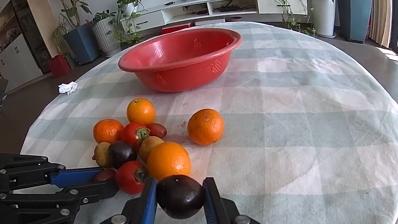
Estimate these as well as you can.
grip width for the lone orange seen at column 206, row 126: 0.038 m
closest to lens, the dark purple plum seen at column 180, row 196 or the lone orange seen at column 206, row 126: the dark purple plum
